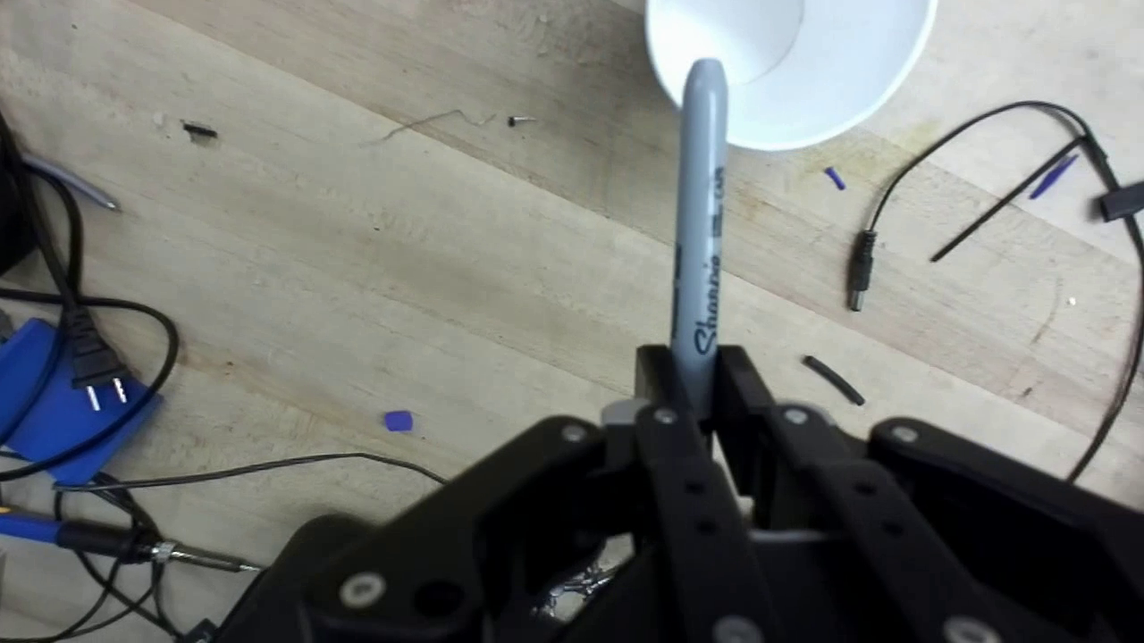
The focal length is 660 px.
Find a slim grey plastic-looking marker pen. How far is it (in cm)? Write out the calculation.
Location: (701, 222)
Edges: (676, 238), (721, 240)
Span in the image = sqrt((721 - 676)^2 + (240 - 238)^2) = 45 px
Physical span: about 1.1 cm
Distance from the camera = focal length * physical span / span in the image = 660 * 1.1 / 45 = 16.1 cm
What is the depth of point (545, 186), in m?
0.340
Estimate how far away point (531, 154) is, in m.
0.332
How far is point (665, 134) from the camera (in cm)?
32.6
